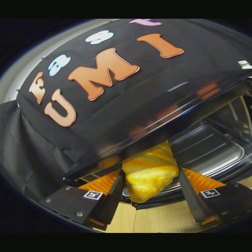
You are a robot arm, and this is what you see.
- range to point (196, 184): 0.075 m
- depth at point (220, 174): 0.119 m
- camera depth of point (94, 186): 0.094 m
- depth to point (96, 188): 0.090 m
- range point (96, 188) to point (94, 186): 0.004 m
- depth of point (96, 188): 0.090 m
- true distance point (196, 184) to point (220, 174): 0.101 m
